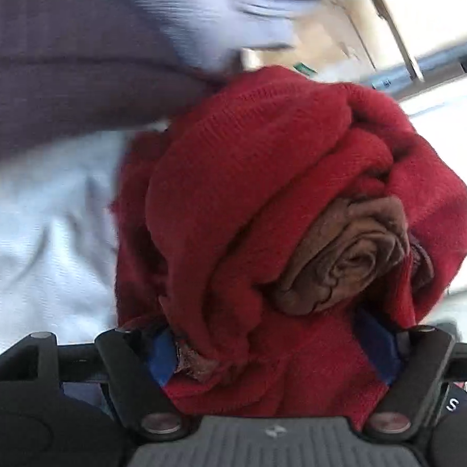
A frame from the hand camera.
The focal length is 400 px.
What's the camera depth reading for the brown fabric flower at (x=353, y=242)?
10.9 centimetres
